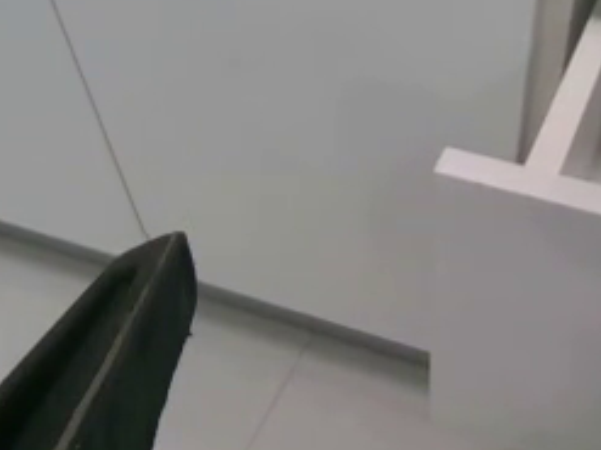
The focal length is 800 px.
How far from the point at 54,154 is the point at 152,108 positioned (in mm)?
153

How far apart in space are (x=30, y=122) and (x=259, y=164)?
0.227 meters

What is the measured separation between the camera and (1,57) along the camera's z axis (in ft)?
2.331

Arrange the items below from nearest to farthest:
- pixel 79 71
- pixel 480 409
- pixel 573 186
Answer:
pixel 573 186
pixel 480 409
pixel 79 71

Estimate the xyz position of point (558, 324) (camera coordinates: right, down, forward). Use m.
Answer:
(0.117, 0.045, 0.344)

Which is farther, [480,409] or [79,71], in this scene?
[79,71]

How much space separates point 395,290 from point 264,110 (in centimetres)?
20.7

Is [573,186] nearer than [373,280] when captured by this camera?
Yes

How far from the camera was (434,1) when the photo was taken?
0.494 m

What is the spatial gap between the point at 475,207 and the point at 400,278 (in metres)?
0.395

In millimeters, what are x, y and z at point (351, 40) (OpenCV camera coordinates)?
(36, -124, 542)

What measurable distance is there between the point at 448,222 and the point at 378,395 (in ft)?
1.702

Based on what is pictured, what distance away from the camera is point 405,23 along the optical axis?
20.26 inches

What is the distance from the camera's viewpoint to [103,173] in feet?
2.539

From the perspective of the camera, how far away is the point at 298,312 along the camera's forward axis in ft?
2.930

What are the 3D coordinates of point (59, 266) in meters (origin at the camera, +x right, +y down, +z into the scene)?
(-0.284, 0.052, 1.000)

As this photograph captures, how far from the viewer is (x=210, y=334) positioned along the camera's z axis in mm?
899

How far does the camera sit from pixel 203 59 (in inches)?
24.19

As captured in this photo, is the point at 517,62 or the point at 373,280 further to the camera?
the point at 373,280

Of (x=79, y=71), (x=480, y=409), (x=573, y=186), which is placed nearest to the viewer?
(x=573, y=186)

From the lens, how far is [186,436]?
81.7 centimetres

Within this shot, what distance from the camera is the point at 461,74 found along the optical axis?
52.1 cm

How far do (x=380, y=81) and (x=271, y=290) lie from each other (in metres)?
0.313
